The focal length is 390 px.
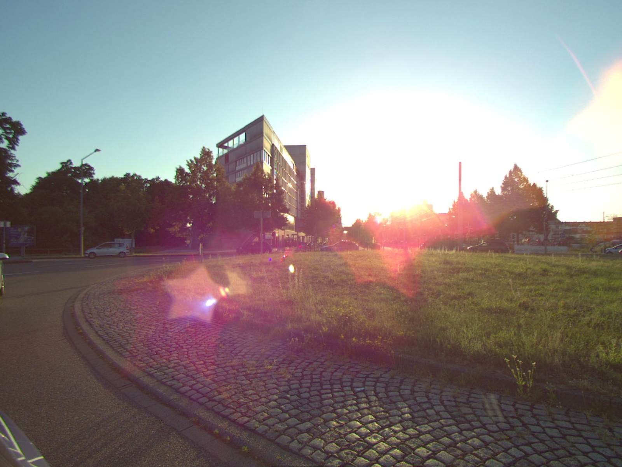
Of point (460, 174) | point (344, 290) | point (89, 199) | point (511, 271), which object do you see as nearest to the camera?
point (344, 290)

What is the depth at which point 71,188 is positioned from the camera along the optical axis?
6348cm

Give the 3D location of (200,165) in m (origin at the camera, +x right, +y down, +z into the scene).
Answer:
(-13.88, -8.24, 48.56)

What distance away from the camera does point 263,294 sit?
832 cm

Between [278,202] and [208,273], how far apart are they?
1658 inches

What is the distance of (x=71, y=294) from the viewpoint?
34.6 feet

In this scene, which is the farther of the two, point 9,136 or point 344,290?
point 9,136

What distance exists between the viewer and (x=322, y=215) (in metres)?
78.1

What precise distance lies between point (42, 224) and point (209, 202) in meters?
22.9

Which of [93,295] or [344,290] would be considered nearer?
[344,290]

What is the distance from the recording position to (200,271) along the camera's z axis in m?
14.8

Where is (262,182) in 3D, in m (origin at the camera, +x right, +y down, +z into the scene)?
(-6.78, -6.90, 53.71)

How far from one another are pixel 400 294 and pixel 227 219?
41.9 metres

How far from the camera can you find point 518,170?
68622mm

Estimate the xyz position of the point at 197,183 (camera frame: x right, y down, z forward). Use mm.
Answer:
(-14570, -6290, 49721)

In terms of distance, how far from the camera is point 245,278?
11754mm

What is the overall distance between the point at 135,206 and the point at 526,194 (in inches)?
2409

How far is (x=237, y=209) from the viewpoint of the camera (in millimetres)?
49552

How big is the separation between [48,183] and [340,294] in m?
69.3

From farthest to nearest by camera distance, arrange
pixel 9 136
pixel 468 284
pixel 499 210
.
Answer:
pixel 499 210
pixel 9 136
pixel 468 284

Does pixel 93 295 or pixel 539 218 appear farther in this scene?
pixel 539 218

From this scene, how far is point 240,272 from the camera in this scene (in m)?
14.1

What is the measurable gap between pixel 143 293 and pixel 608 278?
11.6 m
